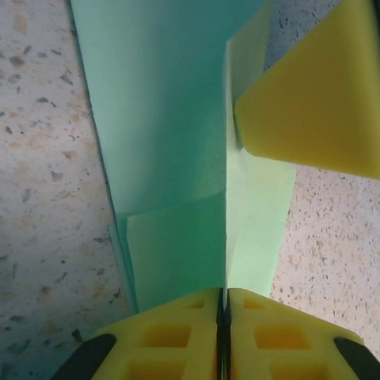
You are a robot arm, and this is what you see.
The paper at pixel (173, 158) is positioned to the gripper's left.
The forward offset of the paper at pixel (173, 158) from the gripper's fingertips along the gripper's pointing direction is 0.04 metres.
